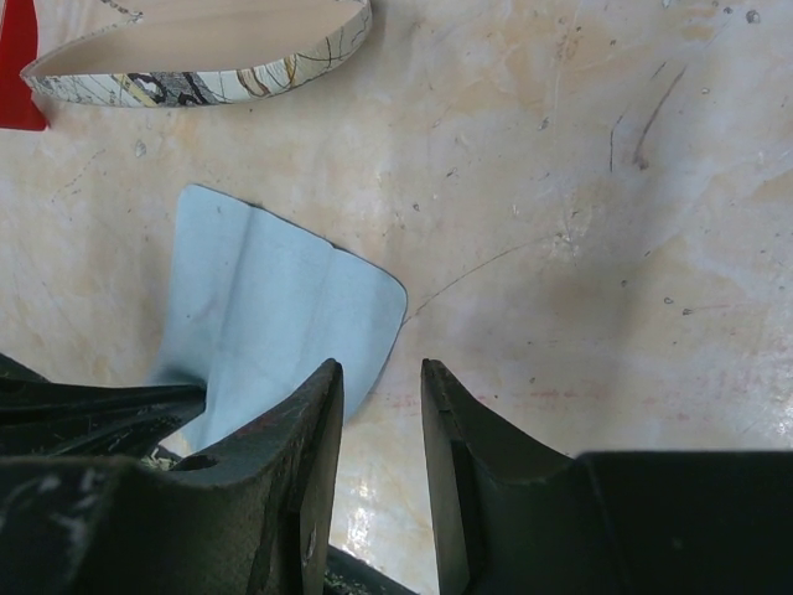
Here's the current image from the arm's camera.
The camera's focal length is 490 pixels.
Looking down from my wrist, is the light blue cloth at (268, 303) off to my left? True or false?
True.
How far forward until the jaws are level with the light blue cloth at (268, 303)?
5.9 centimetres.
